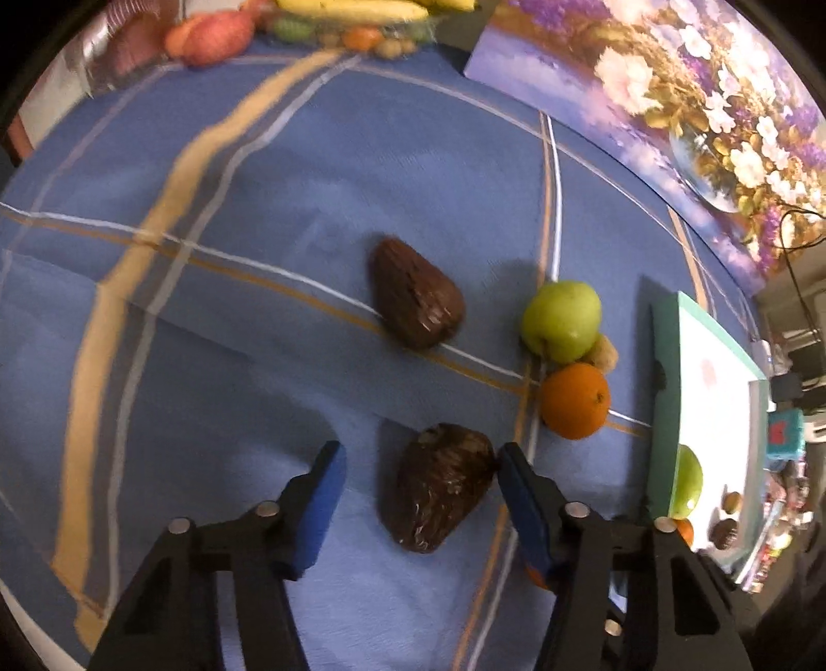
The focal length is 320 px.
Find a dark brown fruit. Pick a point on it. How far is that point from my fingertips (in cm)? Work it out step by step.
Where the fingertips would meet: at (416, 445), depth ≈ 13.1 cm
Dark brown fruit: at (419, 306), depth ≈ 12.5 cm
Ahead = object depth − fingertip depth = 12.5 − 13.1 = -0.6 cm
Right of the fingertips ≈ 0.1 cm
Down from the fingertips ≈ -5.7 cm
Total distance = √(ahead² + right² + down²) = √((-0.6)² + 0.1² + (-5.7)²) = 5.7 cm
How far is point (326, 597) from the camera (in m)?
0.110
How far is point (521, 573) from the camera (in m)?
0.135
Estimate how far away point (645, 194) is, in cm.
25.1
